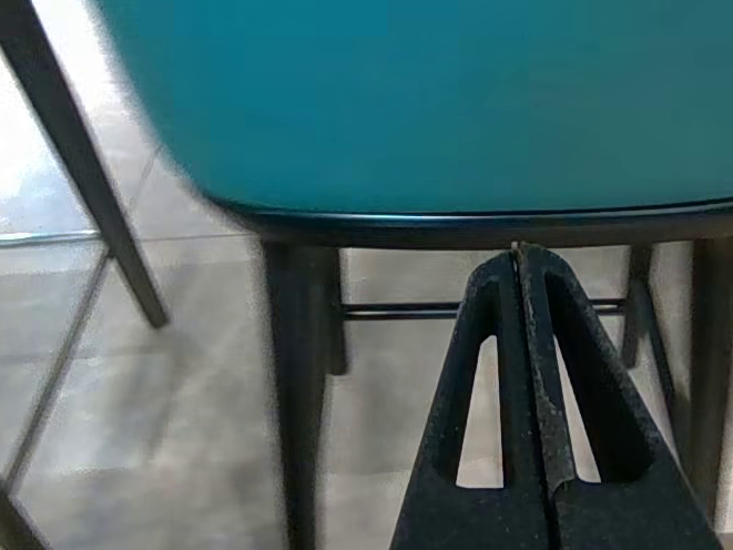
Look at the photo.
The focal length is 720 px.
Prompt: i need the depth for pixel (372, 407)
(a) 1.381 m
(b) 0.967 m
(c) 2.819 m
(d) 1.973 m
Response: (b) 0.967 m

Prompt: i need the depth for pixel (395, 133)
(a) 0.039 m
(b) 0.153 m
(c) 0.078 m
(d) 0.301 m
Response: (d) 0.301 m

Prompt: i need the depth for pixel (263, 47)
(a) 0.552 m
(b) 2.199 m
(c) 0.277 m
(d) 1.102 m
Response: (c) 0.277 m

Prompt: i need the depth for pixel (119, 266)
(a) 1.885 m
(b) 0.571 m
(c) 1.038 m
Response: (c) 1.038 m

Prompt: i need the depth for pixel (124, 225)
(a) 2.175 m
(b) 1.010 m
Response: (b) 1.010 m

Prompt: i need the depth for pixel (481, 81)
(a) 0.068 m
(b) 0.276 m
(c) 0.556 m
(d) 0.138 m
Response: (b) 0.276 m

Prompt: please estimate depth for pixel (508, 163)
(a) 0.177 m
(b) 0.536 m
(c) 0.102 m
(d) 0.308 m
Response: (d) 0.308 m

